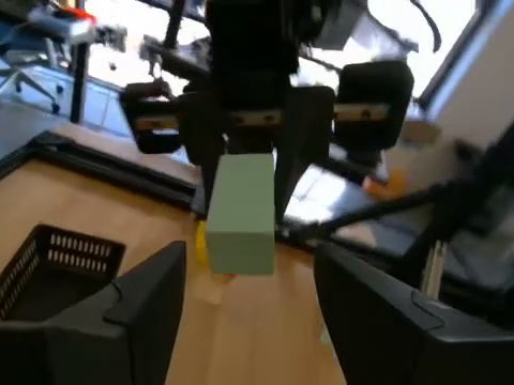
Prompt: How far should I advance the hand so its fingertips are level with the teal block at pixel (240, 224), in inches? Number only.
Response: 1.0

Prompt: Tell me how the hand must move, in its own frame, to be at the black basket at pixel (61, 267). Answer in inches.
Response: left: 8.4, down: 7.4, forward: 11.6

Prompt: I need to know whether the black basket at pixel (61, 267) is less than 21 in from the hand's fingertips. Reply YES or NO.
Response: YES.

